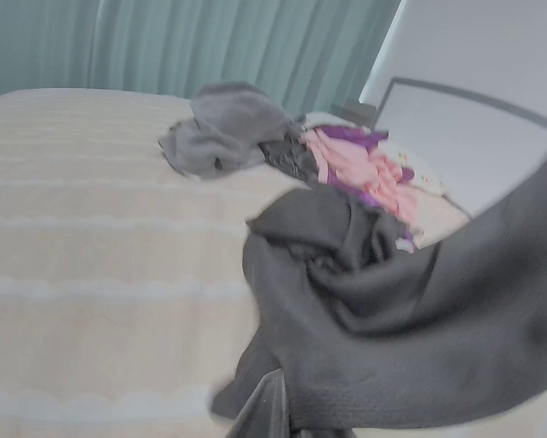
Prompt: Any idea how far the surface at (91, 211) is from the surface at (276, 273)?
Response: 18.0 cm

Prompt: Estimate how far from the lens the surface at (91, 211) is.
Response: 18.9 cm

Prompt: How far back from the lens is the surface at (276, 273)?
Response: 16.5 cm

